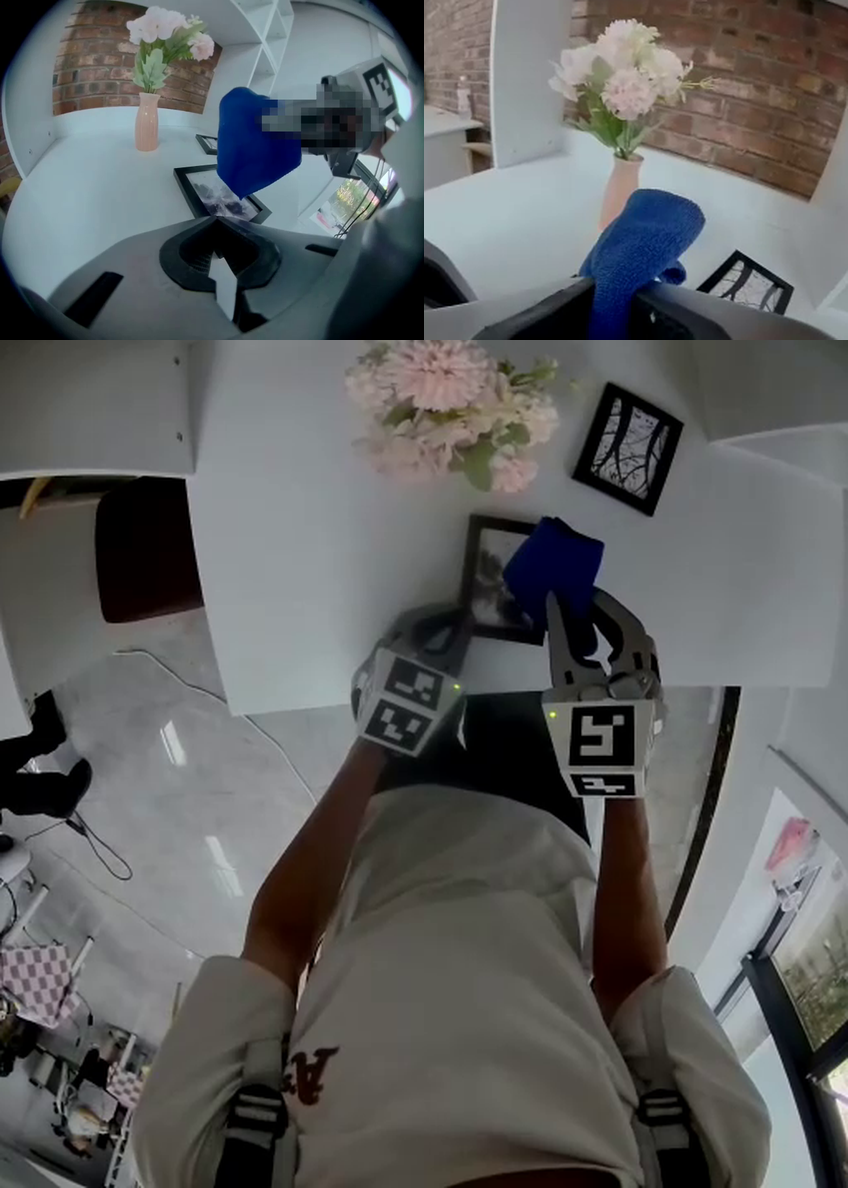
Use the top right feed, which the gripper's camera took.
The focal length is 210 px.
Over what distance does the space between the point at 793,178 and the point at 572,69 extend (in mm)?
563

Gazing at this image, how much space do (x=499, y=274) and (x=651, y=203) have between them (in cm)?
23.2

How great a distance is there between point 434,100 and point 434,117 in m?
0.486

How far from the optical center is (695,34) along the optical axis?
48.2 cm

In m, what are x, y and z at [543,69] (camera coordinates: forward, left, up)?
(0.495, 0.237, 0.266)

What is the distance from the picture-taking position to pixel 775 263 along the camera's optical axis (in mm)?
340

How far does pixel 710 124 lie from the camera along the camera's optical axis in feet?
1.767

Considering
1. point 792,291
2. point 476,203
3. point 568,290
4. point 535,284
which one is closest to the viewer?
point 568,290

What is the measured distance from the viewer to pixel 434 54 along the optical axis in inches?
39.26

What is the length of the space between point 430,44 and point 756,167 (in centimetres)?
206.6

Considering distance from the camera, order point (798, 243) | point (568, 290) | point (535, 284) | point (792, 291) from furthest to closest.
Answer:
point (798, 243), point (792, 291), point (535, 284), point (568, 290)

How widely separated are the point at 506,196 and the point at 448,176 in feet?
2.377

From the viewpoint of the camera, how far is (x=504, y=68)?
1.292 feet

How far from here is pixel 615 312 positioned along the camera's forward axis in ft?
0.255

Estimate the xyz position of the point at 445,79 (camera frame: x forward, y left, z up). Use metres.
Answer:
(0.992, 1.201, 0.601)

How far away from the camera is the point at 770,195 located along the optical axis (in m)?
0.452

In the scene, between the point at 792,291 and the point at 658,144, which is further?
the point at 658,144

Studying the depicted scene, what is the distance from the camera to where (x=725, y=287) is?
265 mm

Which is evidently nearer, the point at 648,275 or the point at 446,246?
the point at 648,275

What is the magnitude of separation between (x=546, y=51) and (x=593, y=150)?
0.984ft

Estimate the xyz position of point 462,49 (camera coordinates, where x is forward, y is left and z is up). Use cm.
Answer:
(85.2, 92.8, 67.7)

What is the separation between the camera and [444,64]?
96.2 centimetres

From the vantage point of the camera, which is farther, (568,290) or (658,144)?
(658,144)
